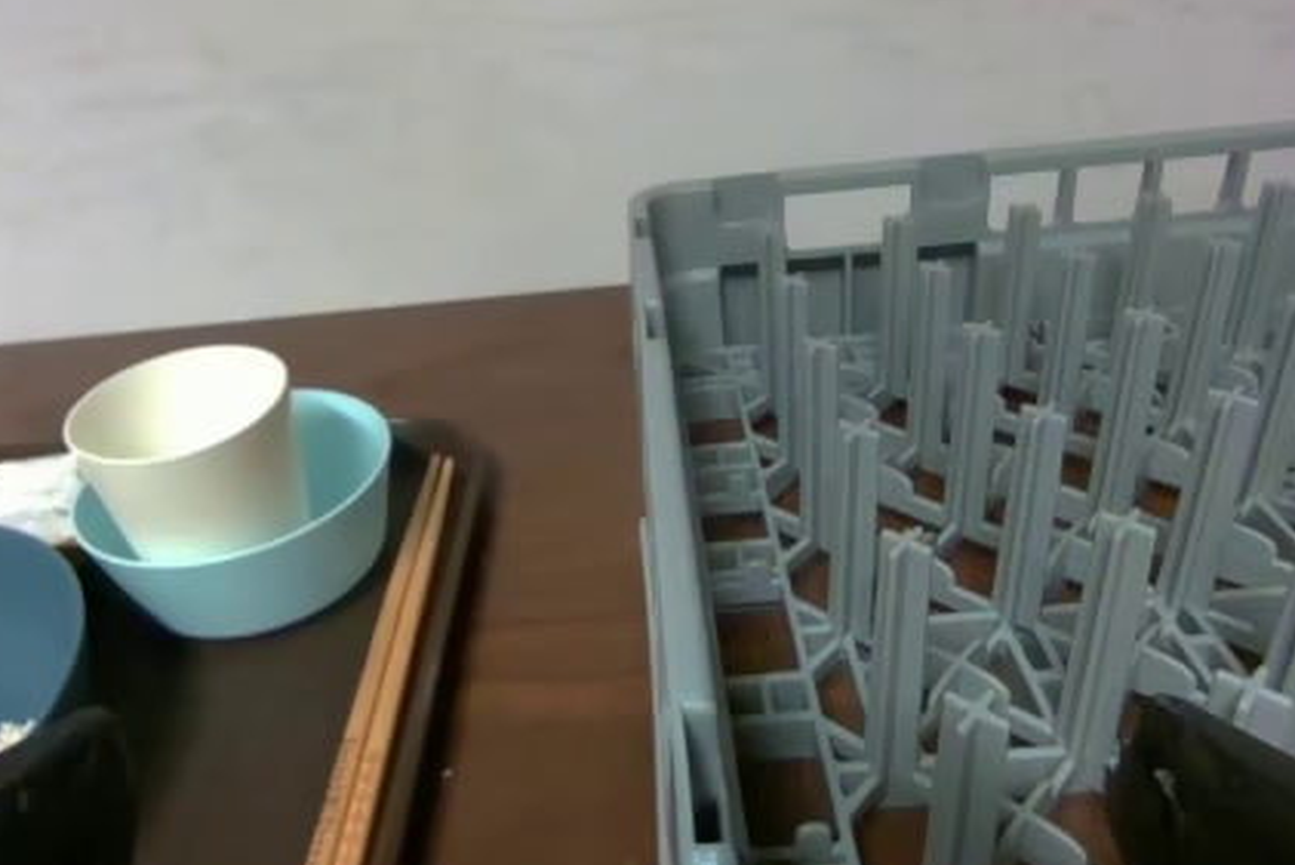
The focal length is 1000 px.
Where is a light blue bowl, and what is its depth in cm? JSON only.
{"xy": [238, 595], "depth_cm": 34.5}
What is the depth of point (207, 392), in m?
0.37
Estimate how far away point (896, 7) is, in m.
0.54
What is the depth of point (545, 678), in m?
0.34
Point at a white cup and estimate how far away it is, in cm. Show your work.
Location: (158, 472)
Opposite edges: (81, 472), (293, 438)
Apparent span = sqrt((293 - 81)^2 + (472 - 438)^2) = 215 px
Physical span: about 6.8 cm
Depth = focal length * physical span / apparent span = 1000 * 6.8 / 215 = 31.6 cm
